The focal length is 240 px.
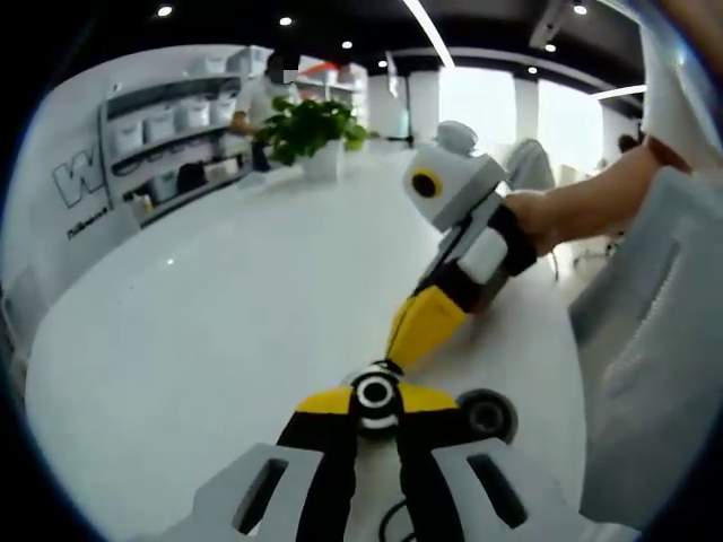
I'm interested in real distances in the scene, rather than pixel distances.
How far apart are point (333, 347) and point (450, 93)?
5417mm

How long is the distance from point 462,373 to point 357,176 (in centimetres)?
71.3

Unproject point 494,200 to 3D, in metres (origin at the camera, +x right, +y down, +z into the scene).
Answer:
(0.090, -0.055, 0.152)

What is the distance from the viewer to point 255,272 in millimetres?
271

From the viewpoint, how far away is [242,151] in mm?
2300

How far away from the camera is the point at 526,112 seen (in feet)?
10.367

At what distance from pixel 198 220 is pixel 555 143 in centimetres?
555.0

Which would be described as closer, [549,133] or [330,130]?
[330,130]

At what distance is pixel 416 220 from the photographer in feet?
1.230

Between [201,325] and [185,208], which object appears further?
[185,208]

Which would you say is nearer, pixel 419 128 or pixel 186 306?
pixel 186 306

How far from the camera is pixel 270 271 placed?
27.0cm

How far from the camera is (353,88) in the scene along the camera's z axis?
3.128 m

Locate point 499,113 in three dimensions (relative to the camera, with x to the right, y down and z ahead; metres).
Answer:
(2.600, -3.259, 3.450)

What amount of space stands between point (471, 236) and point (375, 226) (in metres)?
0.234

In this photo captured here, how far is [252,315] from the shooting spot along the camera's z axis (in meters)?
0.206

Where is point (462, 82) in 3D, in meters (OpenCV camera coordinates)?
(1.886, -3.928, 3.415)

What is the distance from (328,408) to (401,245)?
243 mm

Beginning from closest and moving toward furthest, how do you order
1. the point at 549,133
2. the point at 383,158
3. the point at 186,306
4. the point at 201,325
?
the point at 201,325 → the point at 186,306 → the point at 383,158 → the point at 549,133

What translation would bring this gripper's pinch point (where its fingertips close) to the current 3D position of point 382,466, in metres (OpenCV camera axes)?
(0.003, 0.043, -0.017)

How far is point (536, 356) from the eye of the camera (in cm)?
14.7

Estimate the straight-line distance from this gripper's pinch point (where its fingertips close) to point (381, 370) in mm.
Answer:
17

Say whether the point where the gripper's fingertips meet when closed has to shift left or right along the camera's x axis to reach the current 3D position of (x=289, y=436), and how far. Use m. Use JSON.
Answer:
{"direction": "left", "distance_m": 0.031}

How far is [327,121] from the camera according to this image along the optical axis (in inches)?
23.20

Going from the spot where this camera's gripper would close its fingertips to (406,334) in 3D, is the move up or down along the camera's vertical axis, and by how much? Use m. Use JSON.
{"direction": "up", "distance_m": 0.027}

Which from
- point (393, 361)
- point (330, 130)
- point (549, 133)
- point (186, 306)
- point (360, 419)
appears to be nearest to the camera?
point (360, 419)

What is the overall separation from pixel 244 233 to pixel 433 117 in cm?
512.5
